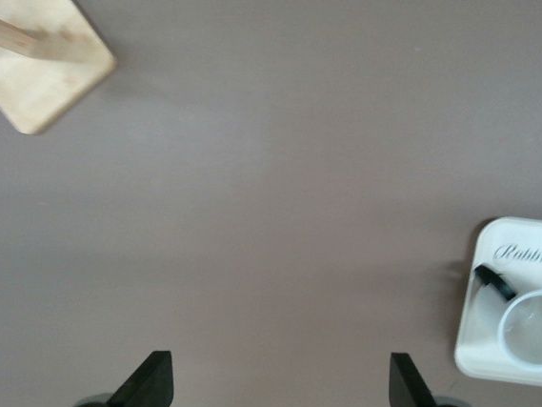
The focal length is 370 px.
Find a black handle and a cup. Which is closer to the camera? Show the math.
Black handle: at (488, 276), depth ~ 43.6 cm
Cup: at (541, 321), depth ~ 48.5 cm
Comparison: 43.6 < 48.5
Closer: black handle
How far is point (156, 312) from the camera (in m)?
0.523
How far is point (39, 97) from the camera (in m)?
0.471
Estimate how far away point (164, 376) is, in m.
0.145
